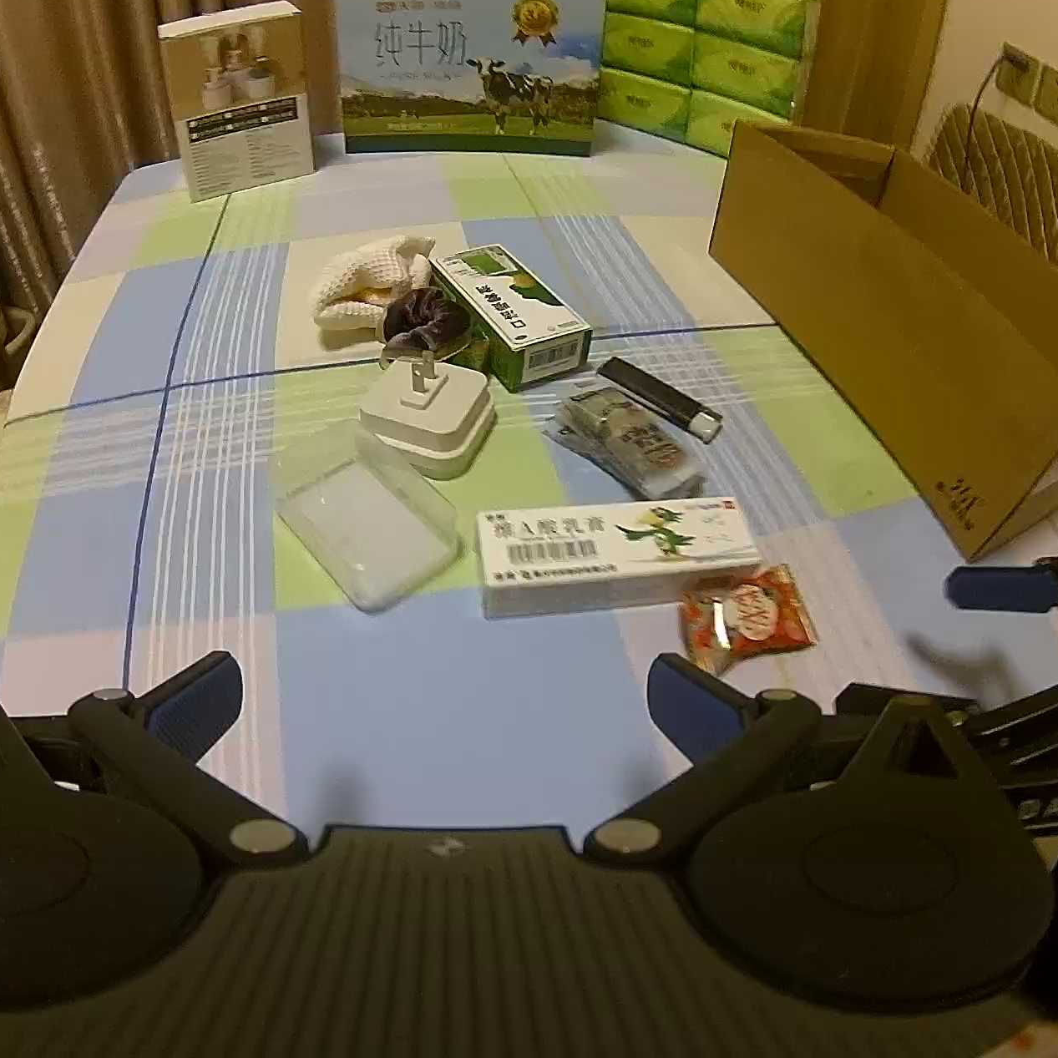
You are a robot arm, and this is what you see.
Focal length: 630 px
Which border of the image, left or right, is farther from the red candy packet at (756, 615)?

Left

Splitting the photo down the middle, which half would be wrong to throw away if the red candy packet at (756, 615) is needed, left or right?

Right

